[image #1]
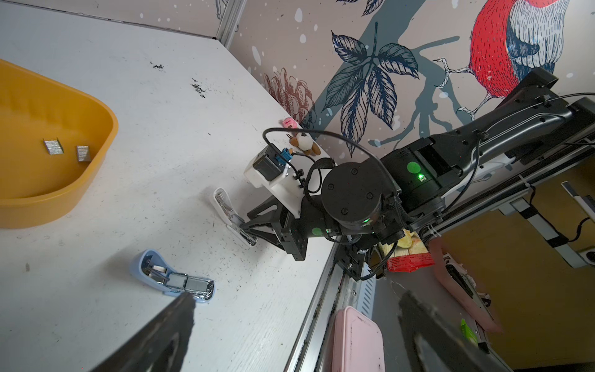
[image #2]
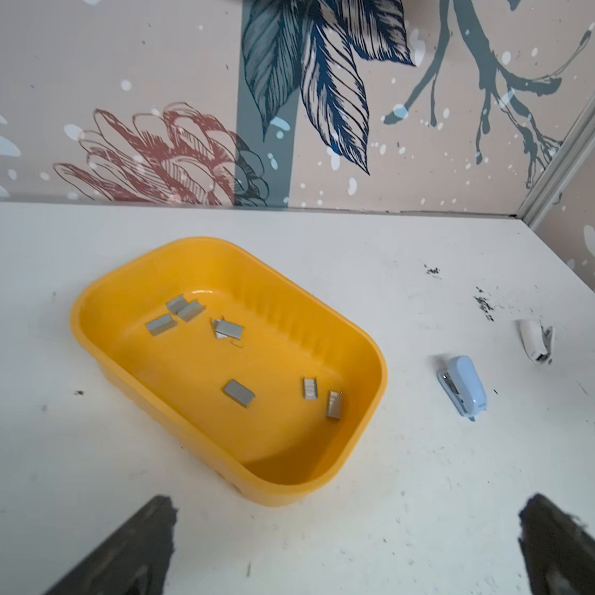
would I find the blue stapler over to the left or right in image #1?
Left.
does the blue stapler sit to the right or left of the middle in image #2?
Right.
